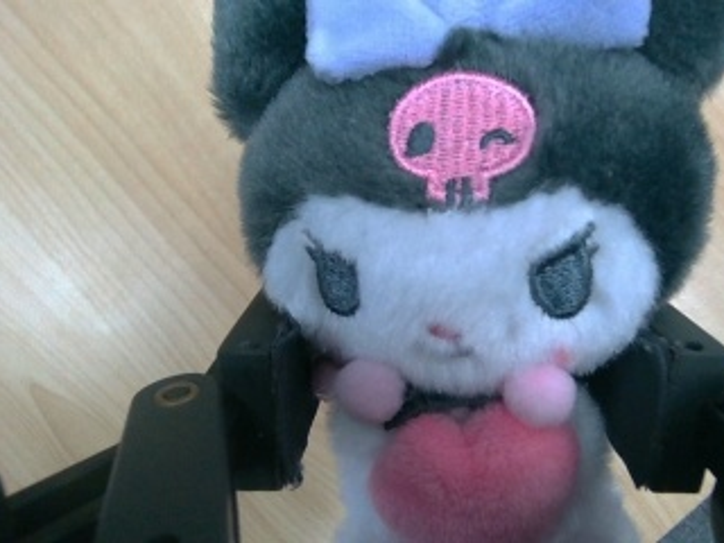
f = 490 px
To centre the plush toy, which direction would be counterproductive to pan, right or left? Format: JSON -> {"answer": "left"}
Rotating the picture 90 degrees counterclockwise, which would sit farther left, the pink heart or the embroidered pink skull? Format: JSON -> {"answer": "the embroidered pink skull"}
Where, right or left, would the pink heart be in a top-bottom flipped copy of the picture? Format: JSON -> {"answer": "right"}
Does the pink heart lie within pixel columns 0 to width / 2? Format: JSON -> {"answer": "no"}
